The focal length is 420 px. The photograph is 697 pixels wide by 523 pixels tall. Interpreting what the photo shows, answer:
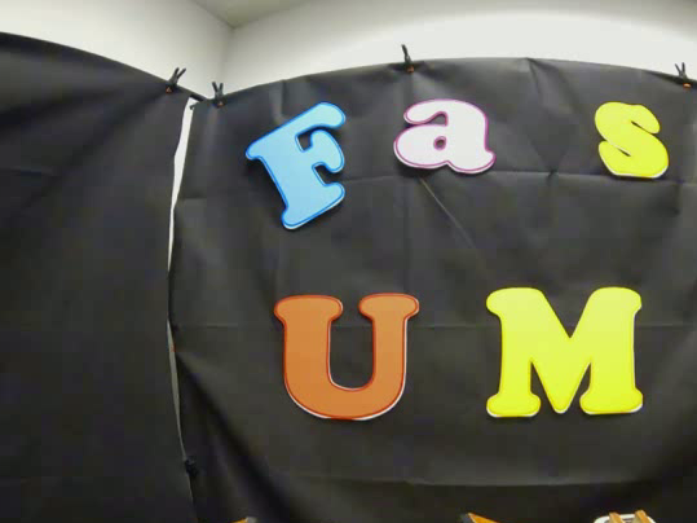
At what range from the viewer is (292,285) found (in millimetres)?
942

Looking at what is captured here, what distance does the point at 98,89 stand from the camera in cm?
82.9

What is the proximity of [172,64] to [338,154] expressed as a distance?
2.398 ft

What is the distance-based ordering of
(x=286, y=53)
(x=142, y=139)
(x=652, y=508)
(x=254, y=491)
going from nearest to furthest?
1. (x=652, y=508)
2. (x=254, y=491)
3. (x=142, y=139)
4. (x=286, y=53)

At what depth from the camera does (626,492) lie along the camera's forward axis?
597 mm

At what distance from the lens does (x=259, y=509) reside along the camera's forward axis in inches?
32.02

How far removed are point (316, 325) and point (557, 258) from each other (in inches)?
21.84

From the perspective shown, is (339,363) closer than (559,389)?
No

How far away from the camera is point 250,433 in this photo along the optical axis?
86.0 cm

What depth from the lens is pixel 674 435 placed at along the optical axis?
1.943 feet

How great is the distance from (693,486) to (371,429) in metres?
0.76

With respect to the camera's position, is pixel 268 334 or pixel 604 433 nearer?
pixel 604 433

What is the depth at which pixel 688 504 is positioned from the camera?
505 mm

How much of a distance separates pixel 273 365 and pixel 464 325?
1.435 ft

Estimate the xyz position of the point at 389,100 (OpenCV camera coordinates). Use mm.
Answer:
(98, -481, 996)

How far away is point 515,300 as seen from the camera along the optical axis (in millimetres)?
808

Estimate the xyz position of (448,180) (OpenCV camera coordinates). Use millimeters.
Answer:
(220, -215, 908)

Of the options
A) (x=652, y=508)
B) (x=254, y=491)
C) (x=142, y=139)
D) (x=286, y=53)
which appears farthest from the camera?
(x=286, y=53)

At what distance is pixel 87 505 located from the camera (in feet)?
1.99

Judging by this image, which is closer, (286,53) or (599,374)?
(599,374)

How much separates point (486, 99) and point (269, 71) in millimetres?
672

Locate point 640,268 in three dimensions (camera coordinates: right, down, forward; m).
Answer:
(0.629, -0.019, 0.739)

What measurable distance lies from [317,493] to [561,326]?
683 mm
